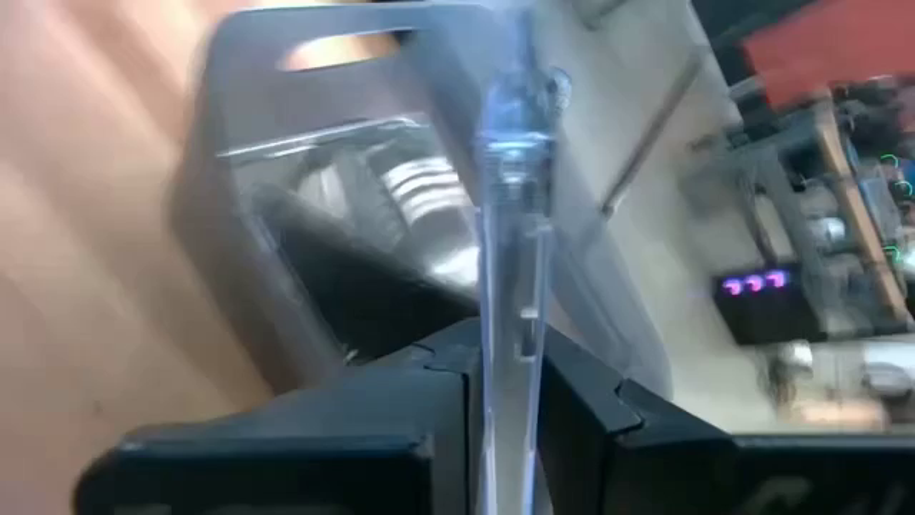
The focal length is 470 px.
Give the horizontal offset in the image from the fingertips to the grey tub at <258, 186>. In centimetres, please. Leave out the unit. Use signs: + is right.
-8.7

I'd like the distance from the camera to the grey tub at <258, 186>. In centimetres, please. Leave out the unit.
17.4

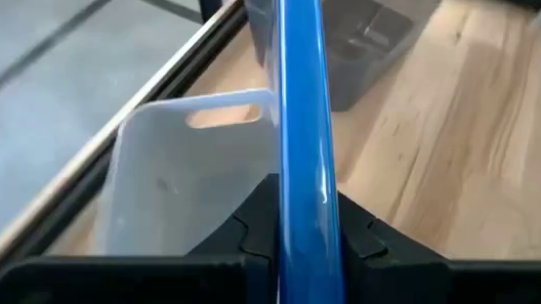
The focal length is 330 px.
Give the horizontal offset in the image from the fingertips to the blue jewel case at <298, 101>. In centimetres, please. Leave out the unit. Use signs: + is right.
-0.2

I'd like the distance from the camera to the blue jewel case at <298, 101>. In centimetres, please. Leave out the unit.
8.8

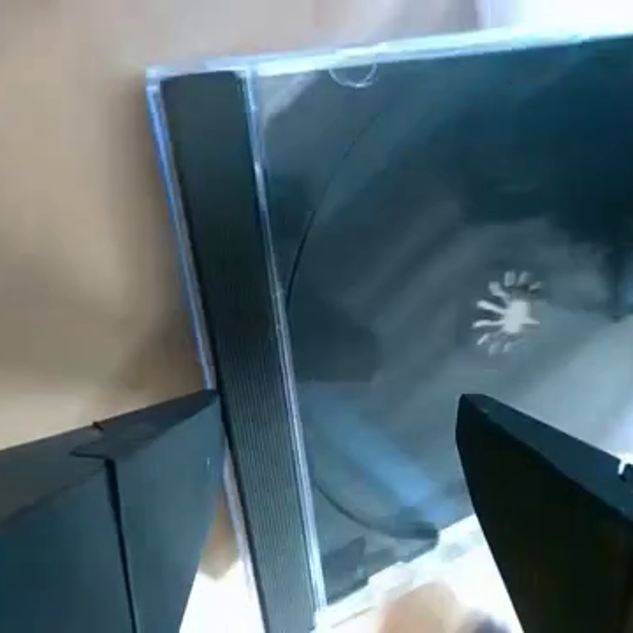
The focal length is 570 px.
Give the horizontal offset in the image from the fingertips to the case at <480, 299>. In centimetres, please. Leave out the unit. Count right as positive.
4.0

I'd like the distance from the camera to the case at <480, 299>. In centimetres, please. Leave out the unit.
15.0

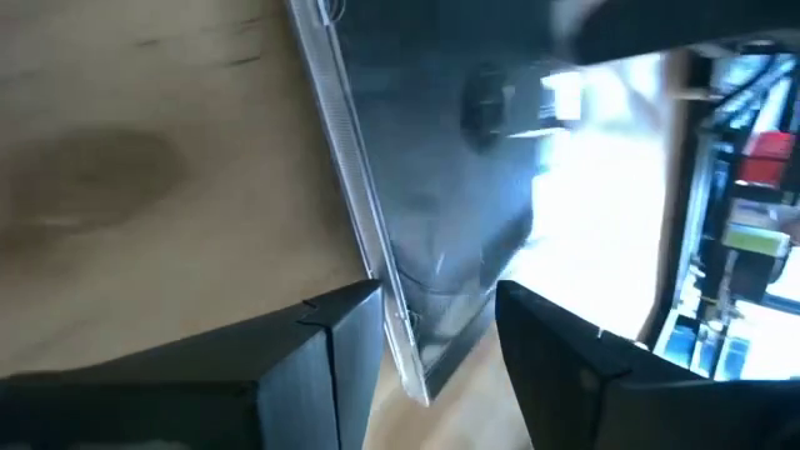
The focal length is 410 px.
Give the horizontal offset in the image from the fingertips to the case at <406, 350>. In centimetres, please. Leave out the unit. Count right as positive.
-0.9

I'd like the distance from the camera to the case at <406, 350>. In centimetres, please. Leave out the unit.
13.0

